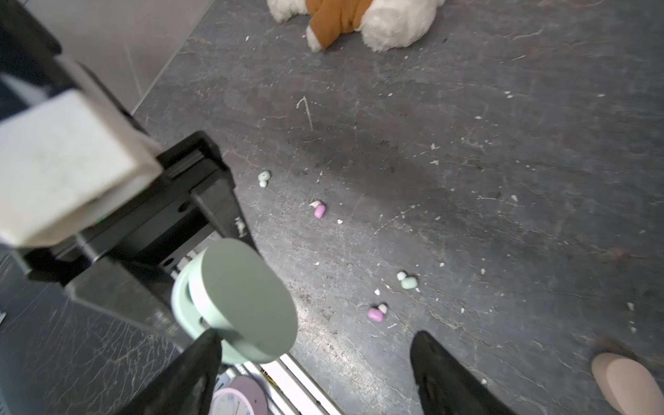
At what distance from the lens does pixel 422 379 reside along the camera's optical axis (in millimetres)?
92

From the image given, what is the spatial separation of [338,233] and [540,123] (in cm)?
32.5

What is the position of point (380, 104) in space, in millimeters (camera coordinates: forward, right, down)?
(402, 79, -163)

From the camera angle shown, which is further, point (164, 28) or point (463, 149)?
point (164, 28)

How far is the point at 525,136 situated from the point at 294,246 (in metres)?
0.38

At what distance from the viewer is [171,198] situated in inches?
4.61

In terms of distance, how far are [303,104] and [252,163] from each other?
0.14 meters

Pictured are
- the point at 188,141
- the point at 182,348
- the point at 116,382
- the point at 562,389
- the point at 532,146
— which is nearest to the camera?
the point at 182,348

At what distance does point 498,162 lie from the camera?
1.155 ft

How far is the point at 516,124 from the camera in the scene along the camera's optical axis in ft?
1.17

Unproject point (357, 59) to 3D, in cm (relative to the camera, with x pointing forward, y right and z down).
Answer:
(42.8, 4.4, -25.2)

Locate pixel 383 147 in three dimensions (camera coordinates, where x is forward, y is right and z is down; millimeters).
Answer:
(387, 81, -91)

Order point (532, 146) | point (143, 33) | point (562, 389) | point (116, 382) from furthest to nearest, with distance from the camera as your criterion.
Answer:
point (143, 33) > point (116, 382) > point (532, 146) > point (562, 389)

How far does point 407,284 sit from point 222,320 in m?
0.28

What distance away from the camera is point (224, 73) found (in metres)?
0.48

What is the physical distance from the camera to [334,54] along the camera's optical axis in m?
0.44

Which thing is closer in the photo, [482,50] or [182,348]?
[182,348]

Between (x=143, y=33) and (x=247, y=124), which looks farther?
(x=143, y=33)

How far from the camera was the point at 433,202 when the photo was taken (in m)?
0.36

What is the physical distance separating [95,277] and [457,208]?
0.38 meters

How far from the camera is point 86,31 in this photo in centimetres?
44.3

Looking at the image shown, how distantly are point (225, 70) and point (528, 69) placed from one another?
538mm

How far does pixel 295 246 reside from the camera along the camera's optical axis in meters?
0.38
